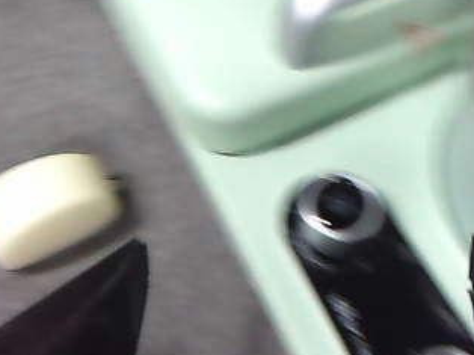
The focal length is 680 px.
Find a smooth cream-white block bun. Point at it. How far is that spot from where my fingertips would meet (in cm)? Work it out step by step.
Where the fingertips would meet: pixel (313, 260), depth ~ 12.3 cm
Smooth cream-white block bun: pixel (49, 201), depth ~ 32.9 cm
Forward = object depth - fingertip depth = 32.9 - 12.3 = 20.6 cm
Right of the fingertips ~ -12.6 cm
Down from the fingertips ~ 2.1 cm
Distance = sqrt(forward**2 + right**2 + down**2) = sqrt(20.6**2 + (-12.6)**2 + 2.1**2) = 24.2 cm
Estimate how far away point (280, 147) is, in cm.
33.1
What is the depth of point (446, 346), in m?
0.279
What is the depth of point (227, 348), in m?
0.329
